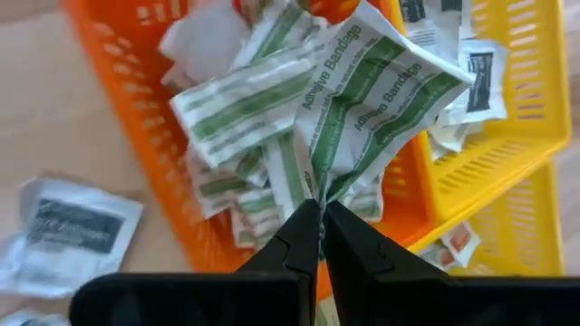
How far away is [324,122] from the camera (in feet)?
0.329

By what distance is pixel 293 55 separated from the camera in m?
0.124

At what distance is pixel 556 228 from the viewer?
0.634 ft

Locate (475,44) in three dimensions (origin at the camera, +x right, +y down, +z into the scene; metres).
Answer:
(0.112, -0.074, 0.178)

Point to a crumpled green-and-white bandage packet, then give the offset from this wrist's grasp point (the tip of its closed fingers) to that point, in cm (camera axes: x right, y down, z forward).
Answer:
(372, 100), offset (1.6, -4.1, -1.3)

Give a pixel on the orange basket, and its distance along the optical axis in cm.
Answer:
[127, 109], 9.6 cm

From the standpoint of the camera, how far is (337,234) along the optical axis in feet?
0.262

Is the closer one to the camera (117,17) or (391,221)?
(117,17)

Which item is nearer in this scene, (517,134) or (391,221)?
(391,221)

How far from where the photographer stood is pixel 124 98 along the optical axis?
3.75 inches

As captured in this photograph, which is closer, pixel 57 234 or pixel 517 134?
pixel 57 234

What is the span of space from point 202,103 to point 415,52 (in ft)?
0.255

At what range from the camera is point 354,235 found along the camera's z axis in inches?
2.95

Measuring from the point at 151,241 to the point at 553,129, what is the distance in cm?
25.0

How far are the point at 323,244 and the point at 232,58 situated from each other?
0.082m

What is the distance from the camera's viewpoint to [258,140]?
0.129 metres

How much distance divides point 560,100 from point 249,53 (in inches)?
7.48

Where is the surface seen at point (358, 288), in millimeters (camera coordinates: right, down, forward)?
(15, 27, 65)

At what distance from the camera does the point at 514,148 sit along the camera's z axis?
0.187 meters
